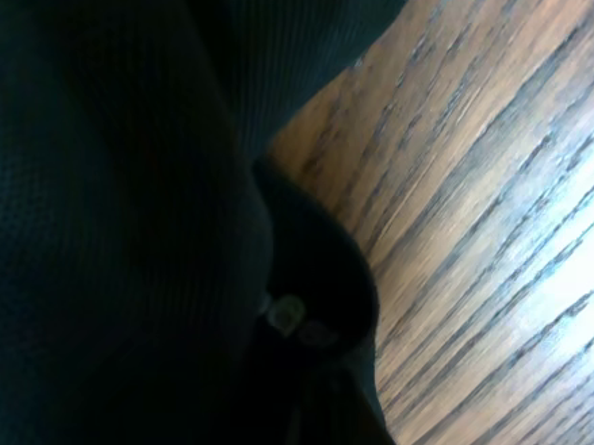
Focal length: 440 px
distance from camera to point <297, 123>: 8cm
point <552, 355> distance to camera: 9cm
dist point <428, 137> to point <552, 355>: 5cm
